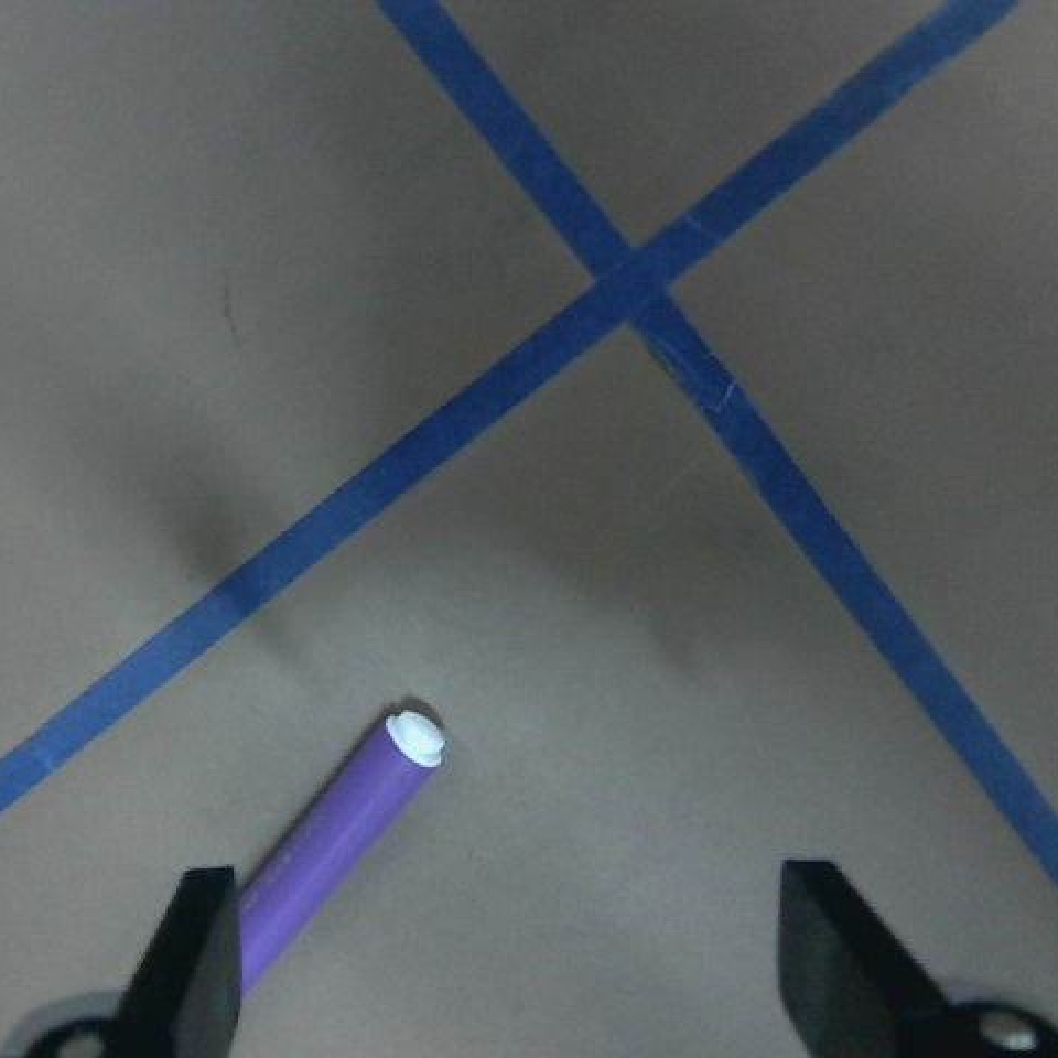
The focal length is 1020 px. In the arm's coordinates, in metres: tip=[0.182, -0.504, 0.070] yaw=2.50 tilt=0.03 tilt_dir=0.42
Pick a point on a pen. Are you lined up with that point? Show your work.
Pen: at (333, 827)
Spot straight below the gripper: (485, 739)
Error right in the image ≈ -0.034 m
Error up in the image ≈ -0.017 m
Image right, in the arm's axes = (cos(yaw), sin(yaw)) = (cos(2.50), sin(2.50)) = (-0.801, 0.598)
Image up, in the arm's axes = (-sin(yaw), cos(yaw)) = (-0.598, -0.801)
Move = error right × image right + error up × image up = -0.034 × (-0.801, 0.598) + (-0.017) × (-0.598, -0.801) = (0.037, -0.007) m
Goal = tip + move = (0.182, -0.504) + (0.037, -0.007) = (0.219, -0.511) m
Length of the move = √(0.037² + (-0.007)²) = 0.038 m
Lined up (within 0.02 m)? 0.038 ≥ 0.02, so no
